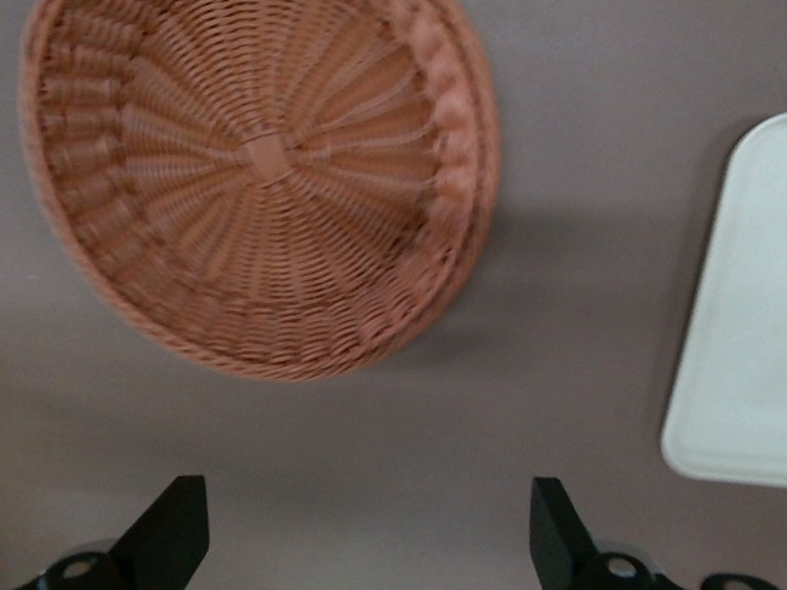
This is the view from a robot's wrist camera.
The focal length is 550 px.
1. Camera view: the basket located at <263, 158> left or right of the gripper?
To bring the tool in line with the basket located at <263, 158>, nudge it left.
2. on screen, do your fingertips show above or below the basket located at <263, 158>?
The fingertips appear below the basket located at <263, 158> in the 2D image.
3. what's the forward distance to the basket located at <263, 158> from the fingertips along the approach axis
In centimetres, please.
Along the tool axis, the basket located at <263, 158> sits beyond the tool tip by 23.1 centimetres.
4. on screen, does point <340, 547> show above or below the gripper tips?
Point <340, 547> appears below the gripper tips in the shot.
